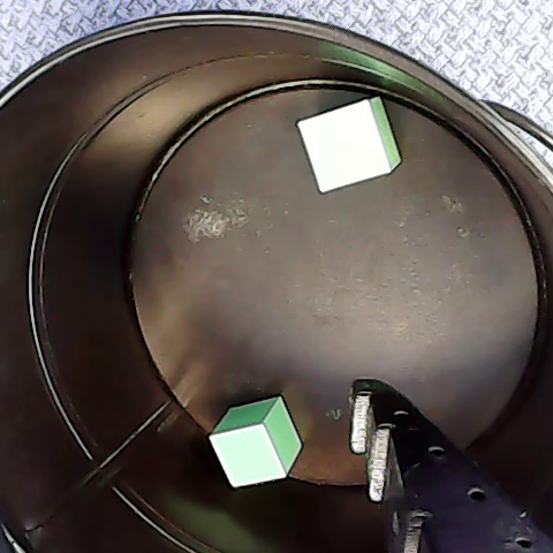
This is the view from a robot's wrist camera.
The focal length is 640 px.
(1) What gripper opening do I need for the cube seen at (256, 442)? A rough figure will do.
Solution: ~3 centimeters.
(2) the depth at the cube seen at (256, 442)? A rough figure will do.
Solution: ~24 centimeters.
